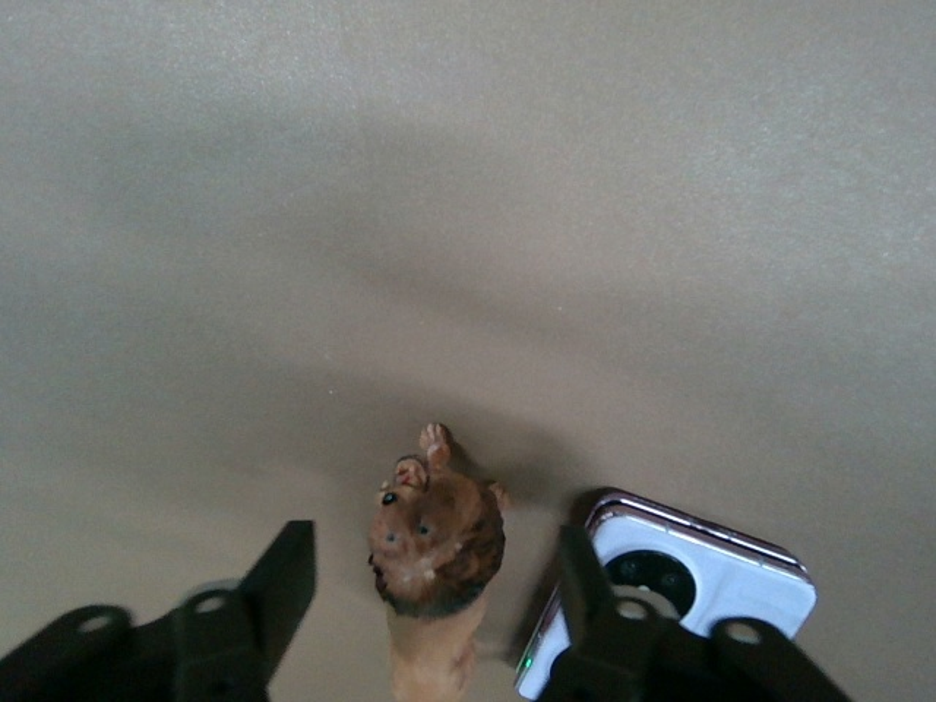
| TCP correction for the phone (centimetres; count right and down as positive) | [+7.5, +0.7] |
| camera range to the lion statue (centimetres) | 12.4 |
| Vertical TCP aim correction toward the lion statue (wrist cam) | up |
